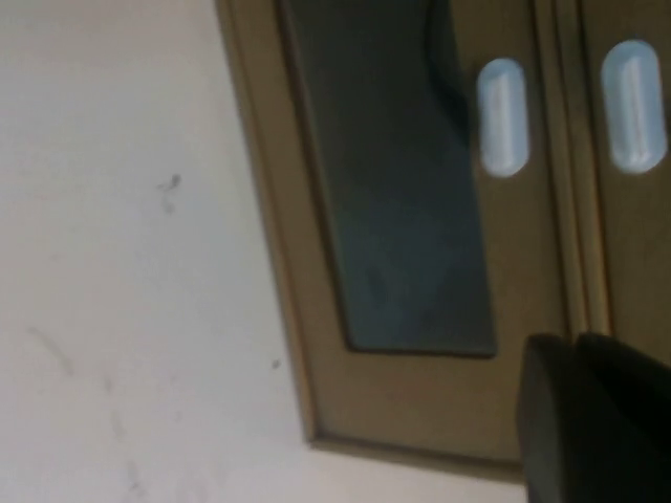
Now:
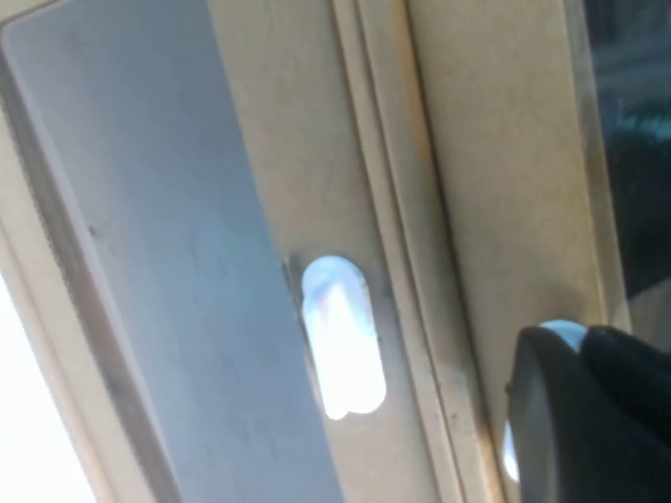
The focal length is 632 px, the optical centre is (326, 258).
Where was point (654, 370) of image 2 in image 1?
on the gripper
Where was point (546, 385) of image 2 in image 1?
on the gripper
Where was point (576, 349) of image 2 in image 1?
on the gripper
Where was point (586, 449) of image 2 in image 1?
on the gripper
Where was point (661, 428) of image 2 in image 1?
on the gripper
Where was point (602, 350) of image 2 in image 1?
on the gripper
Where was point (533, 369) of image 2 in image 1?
on the gripper
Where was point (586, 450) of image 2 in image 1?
on the gripper
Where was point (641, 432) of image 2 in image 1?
on the gripper
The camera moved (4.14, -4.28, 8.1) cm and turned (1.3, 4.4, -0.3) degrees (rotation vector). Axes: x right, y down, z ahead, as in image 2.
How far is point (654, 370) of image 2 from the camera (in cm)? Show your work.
Match in image 1: it moves with the camera, so can't triangulate
Depth by eye ≈ 9.6 cm
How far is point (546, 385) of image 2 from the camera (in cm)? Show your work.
Match in image 1: it moves with the camera, so can't triangulate
Depth by eye ≈ 9.8 cm
